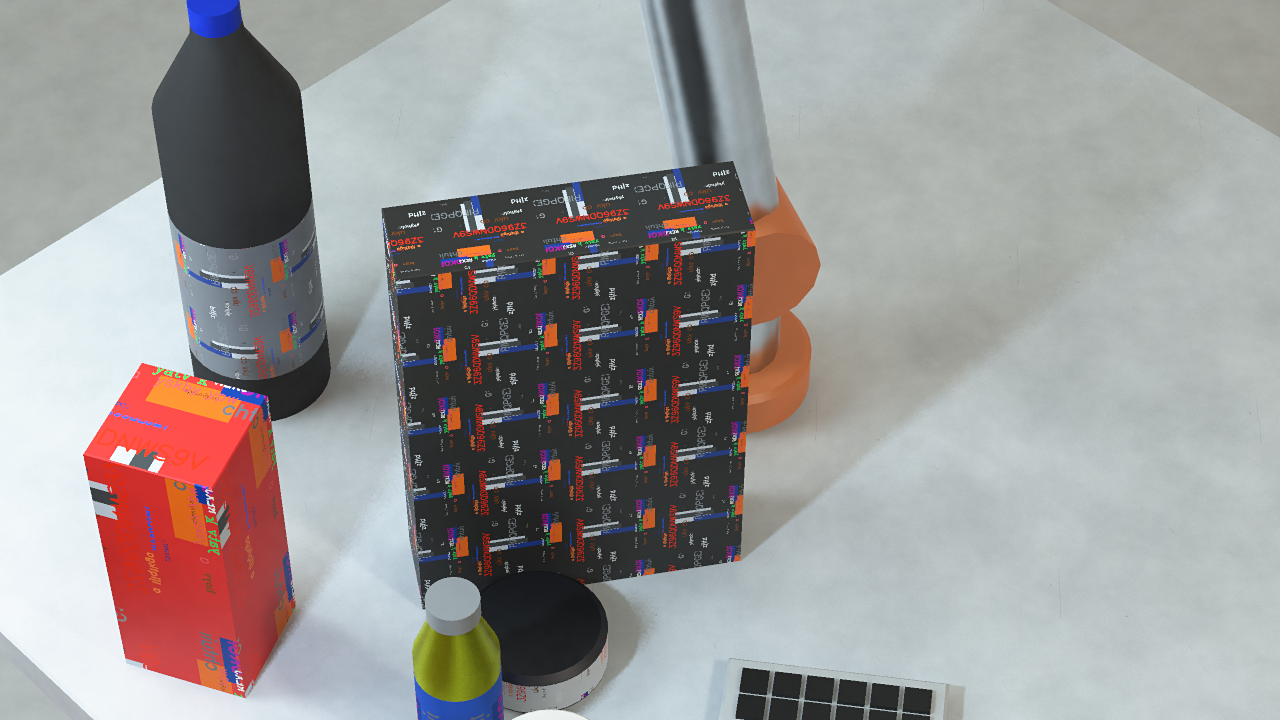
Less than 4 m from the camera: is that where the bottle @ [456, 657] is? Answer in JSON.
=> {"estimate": true}
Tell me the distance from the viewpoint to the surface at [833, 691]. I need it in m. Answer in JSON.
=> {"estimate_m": 1.67}
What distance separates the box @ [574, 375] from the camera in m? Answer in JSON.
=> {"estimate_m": 1.60}
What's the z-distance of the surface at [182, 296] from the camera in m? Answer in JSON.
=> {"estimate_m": 1.78}
